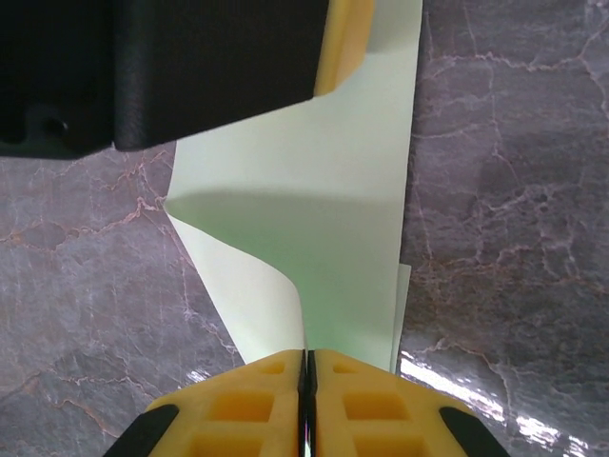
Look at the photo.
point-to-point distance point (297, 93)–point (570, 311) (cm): 8
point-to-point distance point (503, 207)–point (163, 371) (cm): 16
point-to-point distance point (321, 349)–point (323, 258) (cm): 3
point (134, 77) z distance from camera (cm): 6
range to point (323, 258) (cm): 11
